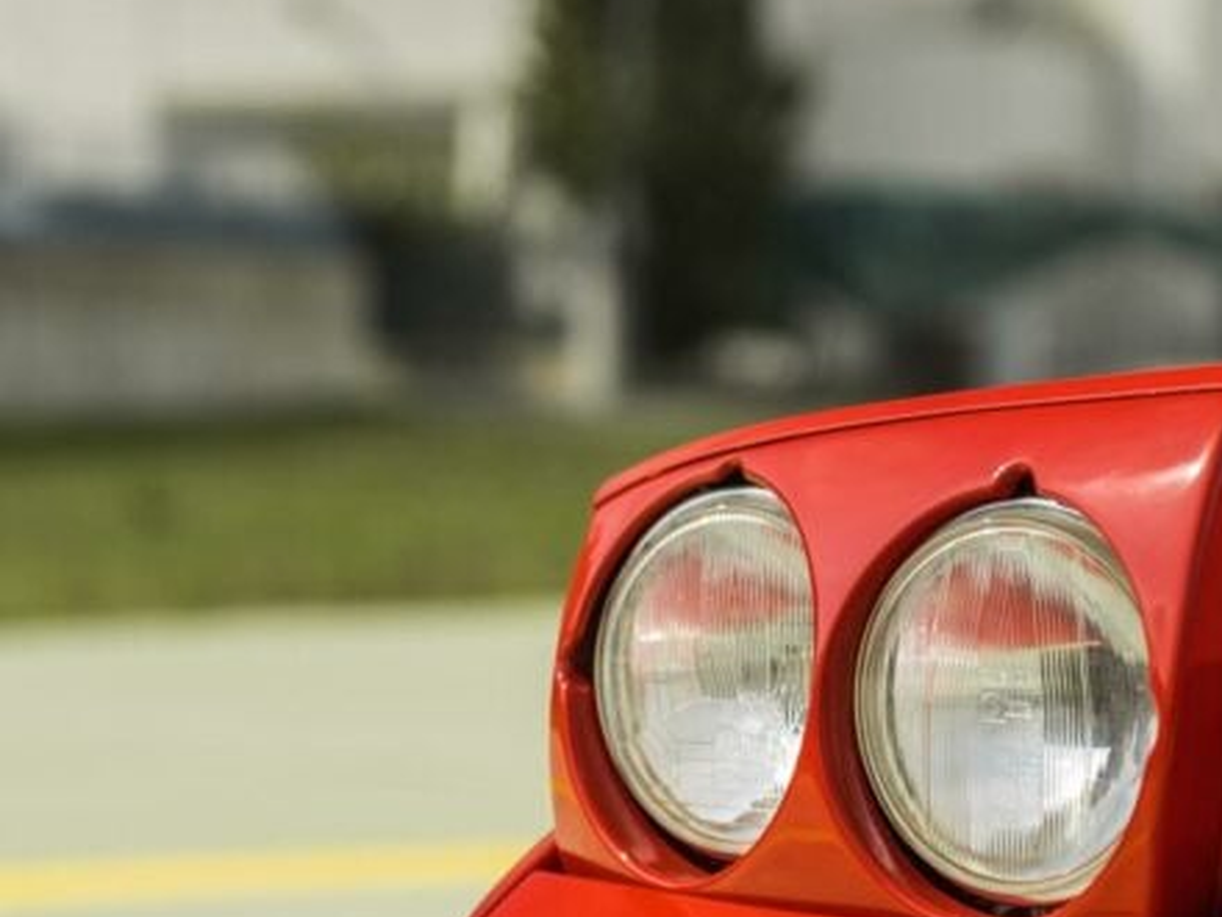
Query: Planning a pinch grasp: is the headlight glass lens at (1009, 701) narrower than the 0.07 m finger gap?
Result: No.
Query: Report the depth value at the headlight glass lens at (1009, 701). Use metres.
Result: 1.52 m.
